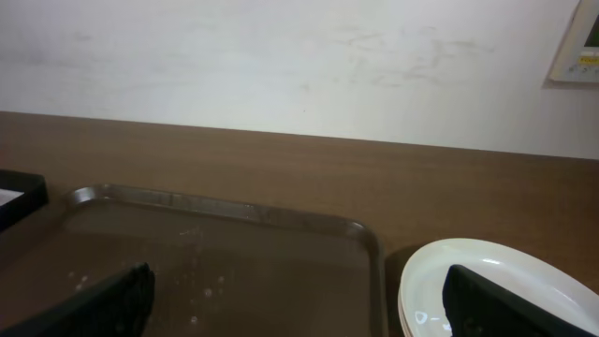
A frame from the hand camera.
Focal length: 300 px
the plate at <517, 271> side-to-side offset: 224 millimeters right.
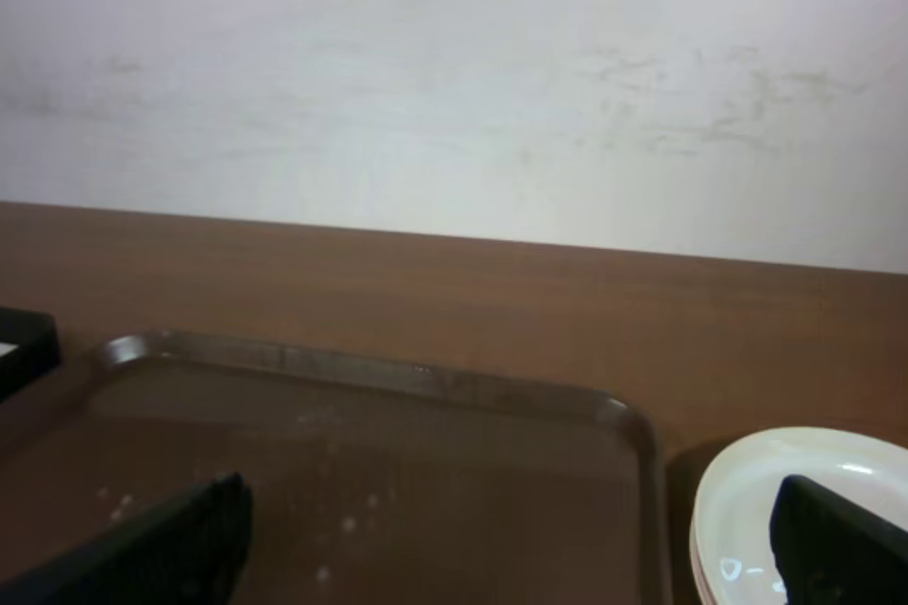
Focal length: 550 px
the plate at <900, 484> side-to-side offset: 222 millimeters right.
